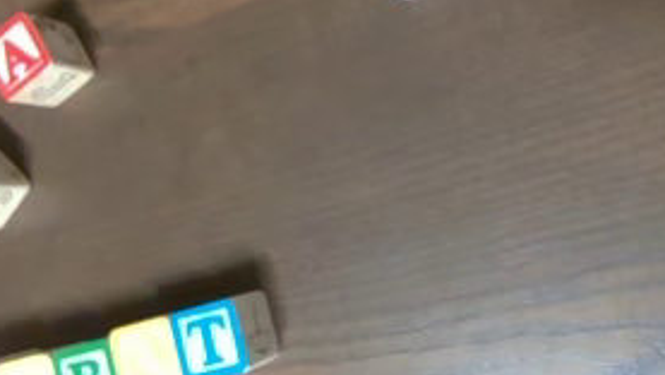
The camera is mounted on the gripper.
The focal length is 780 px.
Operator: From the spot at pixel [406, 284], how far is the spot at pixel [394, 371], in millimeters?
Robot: Best guess: 37 millimeters.
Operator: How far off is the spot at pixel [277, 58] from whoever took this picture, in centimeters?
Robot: The depth is 34.9 centimeters.
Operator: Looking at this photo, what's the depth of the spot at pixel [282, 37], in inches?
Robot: 13.7 inches.
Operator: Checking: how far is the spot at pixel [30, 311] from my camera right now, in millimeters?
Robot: 395 millimeters from the camera.
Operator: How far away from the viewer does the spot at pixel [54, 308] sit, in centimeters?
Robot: Somewhere near 39.0 centimeters.
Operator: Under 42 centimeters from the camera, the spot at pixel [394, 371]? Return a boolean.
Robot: true
